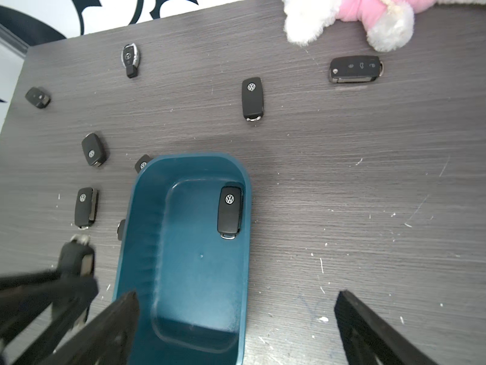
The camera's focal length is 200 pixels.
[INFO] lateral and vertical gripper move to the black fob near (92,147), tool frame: 11.6 inches to the left, 1.2 inches down.
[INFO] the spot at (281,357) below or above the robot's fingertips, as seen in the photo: Below.
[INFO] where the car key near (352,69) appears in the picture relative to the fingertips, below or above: Above.
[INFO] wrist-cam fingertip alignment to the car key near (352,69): 6.0 inches to the right, 3.7 inches up.
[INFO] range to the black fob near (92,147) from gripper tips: 17.1 inches.
